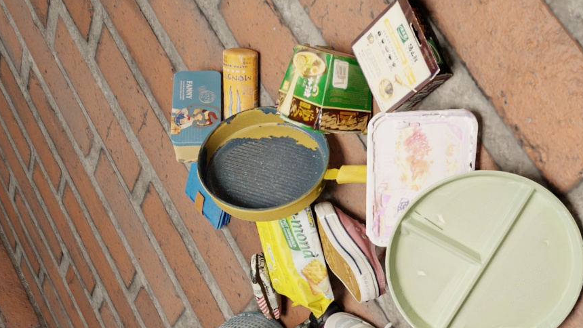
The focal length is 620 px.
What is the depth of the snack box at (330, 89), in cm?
87.7
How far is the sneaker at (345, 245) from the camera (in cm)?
93.6
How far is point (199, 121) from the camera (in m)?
1.075
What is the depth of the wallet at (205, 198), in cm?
127.3
